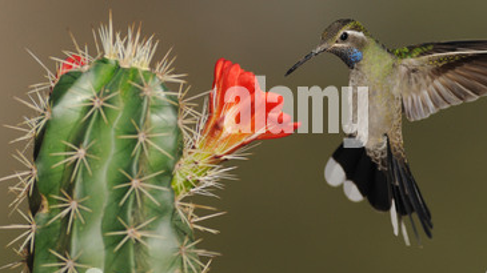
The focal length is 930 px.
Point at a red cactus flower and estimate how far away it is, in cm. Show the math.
Location: (240, 112)
Opposite edges: (214, 80), (267, 139)
Span in the image = √((267 − 214)² + (139 − 80)²) = 79 px
Real span ≈ 3.0 cm
Distance = focal length × real span / span in the image = 930 × 3.0 / 79 = 35.3 cm
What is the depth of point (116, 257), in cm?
32.5
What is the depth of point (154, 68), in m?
0.34
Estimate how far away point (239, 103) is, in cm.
35.5
